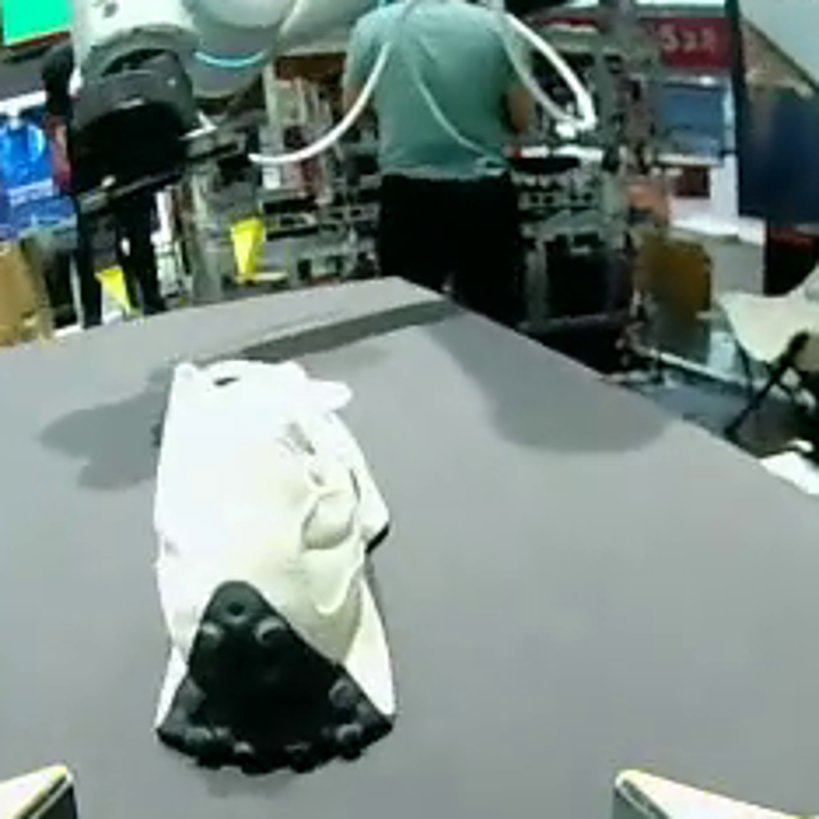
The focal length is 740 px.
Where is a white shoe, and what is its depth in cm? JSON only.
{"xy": [274, 519], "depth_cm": 23.4}
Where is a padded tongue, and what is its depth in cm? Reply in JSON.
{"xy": [257, 705], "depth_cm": 24.4}
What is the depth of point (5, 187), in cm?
413.1
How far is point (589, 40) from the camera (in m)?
2.317
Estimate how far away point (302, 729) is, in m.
0.254
